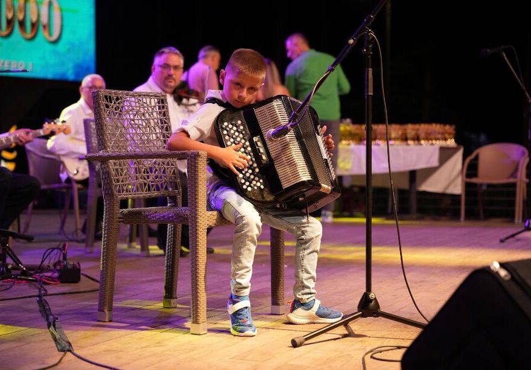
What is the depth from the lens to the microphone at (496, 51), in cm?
1094.3
